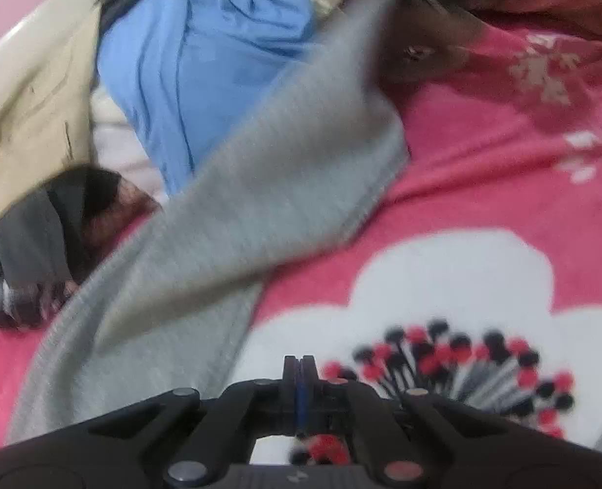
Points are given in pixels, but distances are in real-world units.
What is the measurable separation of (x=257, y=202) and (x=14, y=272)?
26.4 cm

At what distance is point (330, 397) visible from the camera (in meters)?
0.100

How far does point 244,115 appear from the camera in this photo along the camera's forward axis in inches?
10.75

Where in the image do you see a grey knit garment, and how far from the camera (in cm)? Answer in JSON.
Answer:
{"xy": [243, 198], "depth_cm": 22.0}

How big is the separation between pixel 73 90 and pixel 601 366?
1.438ft

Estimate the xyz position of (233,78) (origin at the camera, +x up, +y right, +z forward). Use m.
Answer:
(0.135, -0.054, 0.273)

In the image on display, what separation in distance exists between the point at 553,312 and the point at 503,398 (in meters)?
0.050

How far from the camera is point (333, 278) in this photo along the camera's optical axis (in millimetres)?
213

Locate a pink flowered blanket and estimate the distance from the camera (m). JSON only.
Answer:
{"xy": [513, 149], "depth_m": 0.210}

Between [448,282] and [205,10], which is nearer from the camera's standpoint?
[448,282]

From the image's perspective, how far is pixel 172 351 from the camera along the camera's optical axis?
0.208 meters

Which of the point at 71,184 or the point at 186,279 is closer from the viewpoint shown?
the point at 186,279

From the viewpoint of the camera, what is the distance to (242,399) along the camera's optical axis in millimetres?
90

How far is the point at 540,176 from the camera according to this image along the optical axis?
195mm

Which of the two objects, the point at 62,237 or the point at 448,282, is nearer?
the point at 448,282

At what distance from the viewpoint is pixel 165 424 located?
7.2 cm

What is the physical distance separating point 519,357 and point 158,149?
279 millimetres

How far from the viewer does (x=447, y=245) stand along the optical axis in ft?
0.647

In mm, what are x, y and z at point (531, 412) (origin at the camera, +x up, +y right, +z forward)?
(-69, 100, 123)
